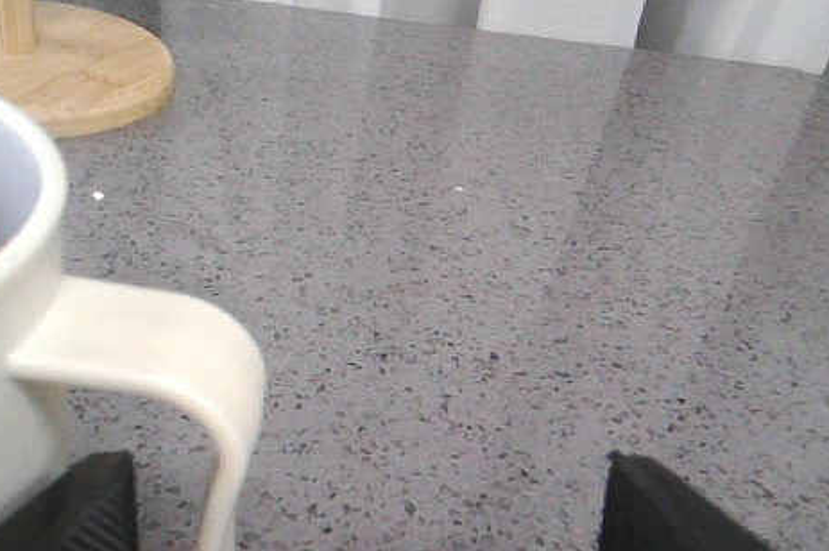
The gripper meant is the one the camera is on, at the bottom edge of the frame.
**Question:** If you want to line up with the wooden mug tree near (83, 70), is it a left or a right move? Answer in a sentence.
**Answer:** For alignment with the wooden mug tree near (83, 70), the direction of travel is left.

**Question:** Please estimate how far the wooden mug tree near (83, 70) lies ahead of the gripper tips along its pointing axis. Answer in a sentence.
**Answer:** The approach depth from the fingertips to the wooden mug tree near (83, 70) is about 27.1 cm.

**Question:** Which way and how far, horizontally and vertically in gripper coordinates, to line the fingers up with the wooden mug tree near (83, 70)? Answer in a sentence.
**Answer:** It's 11.8 cm to the left and 3.5 cm up in the gripper's frame.

